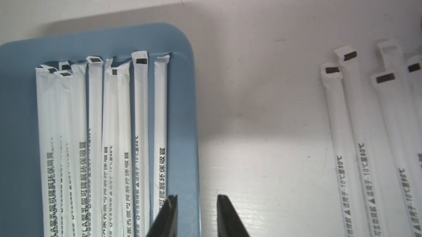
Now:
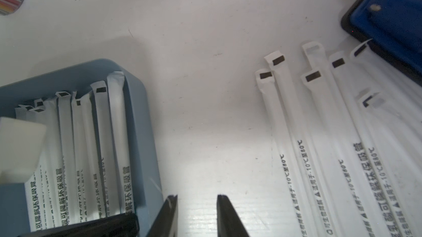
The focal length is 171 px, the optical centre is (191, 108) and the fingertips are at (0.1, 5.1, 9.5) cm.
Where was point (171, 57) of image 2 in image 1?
[227, 36]
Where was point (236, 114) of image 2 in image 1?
[294, 107]
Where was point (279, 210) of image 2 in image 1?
[326, 212]
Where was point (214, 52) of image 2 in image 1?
[277, 37]
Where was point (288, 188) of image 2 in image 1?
[340, 191]
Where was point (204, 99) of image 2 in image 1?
[260, 86]
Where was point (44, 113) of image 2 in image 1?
[70, 78]
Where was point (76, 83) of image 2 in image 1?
[114, 49]
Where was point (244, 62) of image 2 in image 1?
[310, 53]
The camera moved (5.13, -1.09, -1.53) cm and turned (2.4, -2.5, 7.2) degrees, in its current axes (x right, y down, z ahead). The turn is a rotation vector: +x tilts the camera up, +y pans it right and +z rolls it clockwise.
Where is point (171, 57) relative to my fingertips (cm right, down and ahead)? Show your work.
Same point in image 1: (227, 36)
Lens distortion: small
Without the rotation = (227, 36) rotated by (-2.4, 2.5, -7.2) degrees = (225, 39)
Disparity in x = 225 - 171 = 54 px
Pixels from centre = 225 - 191 = 34 px
Depth = (focal length * move right - pixels from centre * move ahead) / disparity = (171 * 5.13 - 34 * (-1.53)) / 54 = (877.23 - (-52.02)) / 54 = 929.25 / 54 = 17.2 cm
Right of the camera ≈ -2.0 cm
Down from the camera ≈ -4.8 cm
From the fingertips = (right, down, depth) - fingertips = (-2.0, -4.8, 17.2) - (0.1, 5.1, 9.5) = (-2.1, -9.9, 7.7) cm
Between the fingers? no
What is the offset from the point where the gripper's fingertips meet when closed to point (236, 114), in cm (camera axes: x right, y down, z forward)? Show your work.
Same point in image 1: (294, 107)
Lens distortion: small
Without the rotation = (294, 107) rotated by (-2.4, 2.5, -7.2) degrees = (304, 100)
Disparity in x = 304 - 236 = 68 px
Pixels from centre = 304 - 191 = 113 px
Depth = (focal length * move right - pixels from centre * move ahead) / disparity = (171 * 5.13 - 113 * (-1.53)) / 68 = (877.23 - (-172.89)) / 68 = 1050.12 / 68 = 15.4 cm
Right of the camera = (x - centre x) * depth / focal length = (236 - 191) * 15.4 / 171 = 4.1 cm
Down from the camera = (y - centre y) * depth / focal length = (114 - 108) * 15.4 / 171 = 0.5 cm
From the fingertips = (right, down, depth) - fingertips = (4.1, 0.5, 15.4) - (0.1, 5.1, 9.5) = (4.0, -4.6, 5.9) cm
Between the fingers? no
